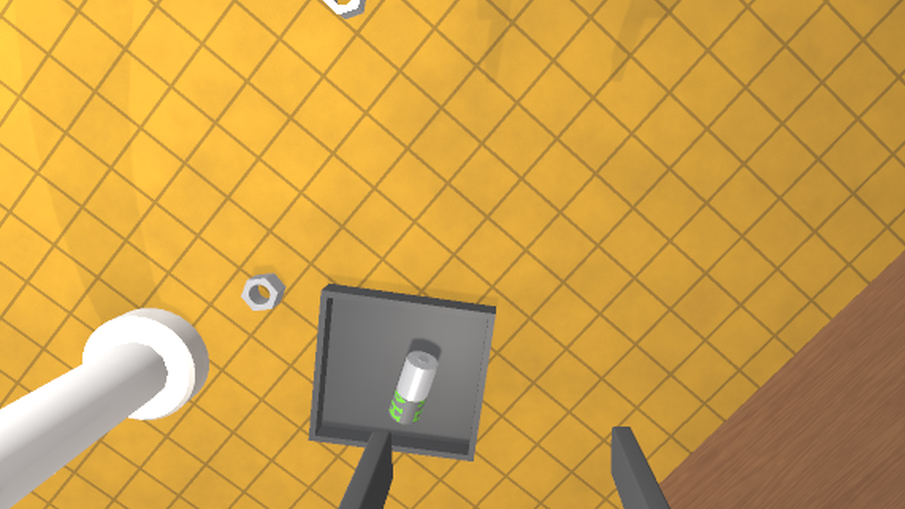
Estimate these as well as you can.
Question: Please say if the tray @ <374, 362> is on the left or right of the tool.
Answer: Left

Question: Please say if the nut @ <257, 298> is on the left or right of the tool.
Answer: Left

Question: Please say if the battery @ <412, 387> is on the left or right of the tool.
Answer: Left

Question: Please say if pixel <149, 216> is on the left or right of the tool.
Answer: Left

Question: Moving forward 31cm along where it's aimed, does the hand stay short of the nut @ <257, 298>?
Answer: No

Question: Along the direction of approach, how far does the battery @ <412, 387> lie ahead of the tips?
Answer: 197mm

